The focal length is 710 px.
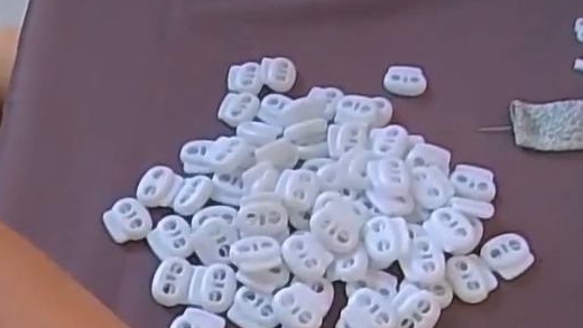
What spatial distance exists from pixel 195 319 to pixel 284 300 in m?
0.038

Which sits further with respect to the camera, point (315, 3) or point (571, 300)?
point (315, 3)

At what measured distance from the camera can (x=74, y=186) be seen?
0.560 m

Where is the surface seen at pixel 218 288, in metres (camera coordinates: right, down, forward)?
(-0.031, 0.053, 0.303)

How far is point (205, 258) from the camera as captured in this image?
31.2cm

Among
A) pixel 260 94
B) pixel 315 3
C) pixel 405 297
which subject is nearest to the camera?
pixel 405 297

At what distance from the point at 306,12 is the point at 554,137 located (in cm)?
15.8

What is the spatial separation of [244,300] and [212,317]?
15 mm

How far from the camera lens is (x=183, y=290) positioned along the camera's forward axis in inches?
11.93

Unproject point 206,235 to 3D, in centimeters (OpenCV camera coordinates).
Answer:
(-3.8, 3.2, 31.7)

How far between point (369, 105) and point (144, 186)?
0.120 m

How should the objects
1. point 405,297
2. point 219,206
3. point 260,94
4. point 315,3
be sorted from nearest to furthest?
point 405,297 → point 219,206 → point 260,94 → point 315,3

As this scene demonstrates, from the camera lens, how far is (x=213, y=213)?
0.325m

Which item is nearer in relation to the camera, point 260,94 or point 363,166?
point 363,166

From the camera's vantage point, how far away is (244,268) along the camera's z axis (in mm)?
302

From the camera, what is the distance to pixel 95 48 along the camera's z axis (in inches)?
19.46

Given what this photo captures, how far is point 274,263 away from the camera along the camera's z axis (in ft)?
0.996

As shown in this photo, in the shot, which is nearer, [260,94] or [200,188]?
[200,188]

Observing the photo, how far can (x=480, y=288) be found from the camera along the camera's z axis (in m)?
0.304

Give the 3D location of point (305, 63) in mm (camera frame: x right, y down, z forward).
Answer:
(9, -64, 451)

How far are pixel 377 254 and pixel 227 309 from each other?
0.068 meters

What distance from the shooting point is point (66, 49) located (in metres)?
0.502

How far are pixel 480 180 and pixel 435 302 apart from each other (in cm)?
7.4
